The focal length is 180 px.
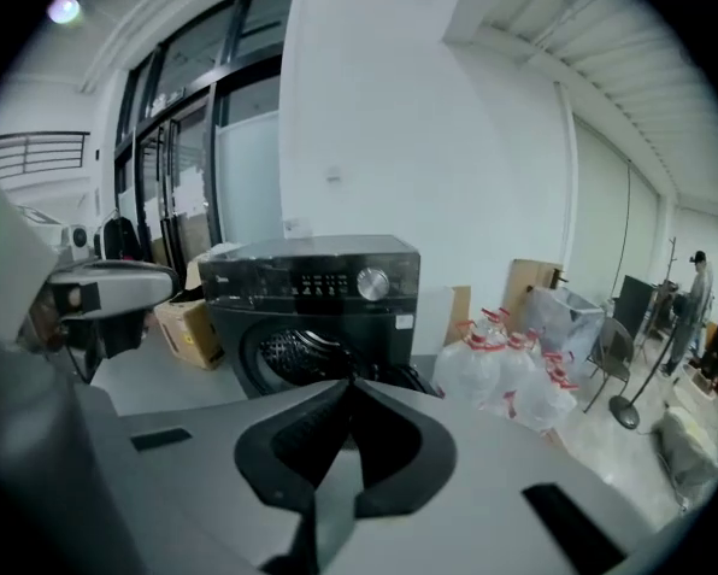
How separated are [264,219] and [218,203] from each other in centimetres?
61.8

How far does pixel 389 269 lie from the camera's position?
14.37 inches

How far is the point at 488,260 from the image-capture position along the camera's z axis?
3.955ft

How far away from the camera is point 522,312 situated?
1.25 m

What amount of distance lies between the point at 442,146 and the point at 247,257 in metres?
1.31

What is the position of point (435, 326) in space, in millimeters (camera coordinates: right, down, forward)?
(527, 263, 1177)

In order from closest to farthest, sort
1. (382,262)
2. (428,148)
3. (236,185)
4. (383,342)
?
(382,262) → (383,342) → (428,148) → (236,185)

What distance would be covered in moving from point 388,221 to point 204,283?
1.08 metres

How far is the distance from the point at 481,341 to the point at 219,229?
238.0 centimetres

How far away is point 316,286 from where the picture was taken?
1.238 feet

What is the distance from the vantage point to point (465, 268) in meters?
1.24

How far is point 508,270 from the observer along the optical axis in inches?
47.61

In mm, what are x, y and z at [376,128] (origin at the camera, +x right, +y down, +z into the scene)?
(115, -1030, 960)

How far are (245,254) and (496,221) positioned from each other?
4.968 ft

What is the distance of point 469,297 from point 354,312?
122.0 centimetres

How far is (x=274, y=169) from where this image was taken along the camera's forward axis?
1.41 meters

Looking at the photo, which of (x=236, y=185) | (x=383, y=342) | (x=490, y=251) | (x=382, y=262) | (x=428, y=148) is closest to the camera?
(x=382, y=262)

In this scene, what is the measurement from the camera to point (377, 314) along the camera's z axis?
1.296 feet

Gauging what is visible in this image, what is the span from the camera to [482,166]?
0.98 m

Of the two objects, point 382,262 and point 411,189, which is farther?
point 411,189

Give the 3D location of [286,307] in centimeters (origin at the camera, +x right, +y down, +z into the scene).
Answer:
(-16.9, 4.7, 40.0)

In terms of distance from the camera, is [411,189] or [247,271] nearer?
[247,271]
